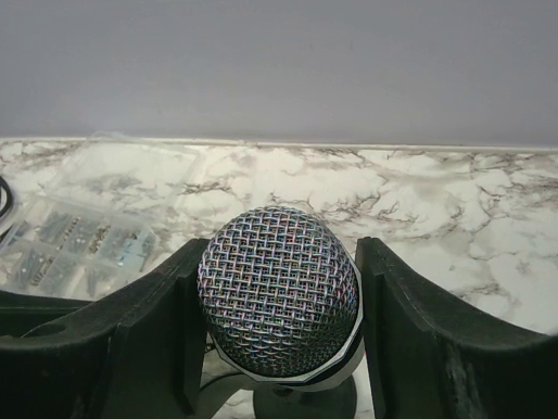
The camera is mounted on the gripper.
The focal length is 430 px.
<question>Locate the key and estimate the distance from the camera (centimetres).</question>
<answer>Not found.</answer>
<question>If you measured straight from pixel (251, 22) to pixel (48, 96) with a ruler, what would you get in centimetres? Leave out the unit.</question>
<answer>37</answer>
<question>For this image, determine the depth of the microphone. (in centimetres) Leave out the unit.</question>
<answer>11</answer>
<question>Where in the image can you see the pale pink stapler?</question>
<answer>Not visible.</answer>
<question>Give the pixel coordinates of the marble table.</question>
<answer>(519, 202)</answer>
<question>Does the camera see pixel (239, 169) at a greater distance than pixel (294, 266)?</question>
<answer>Yep.</answer>
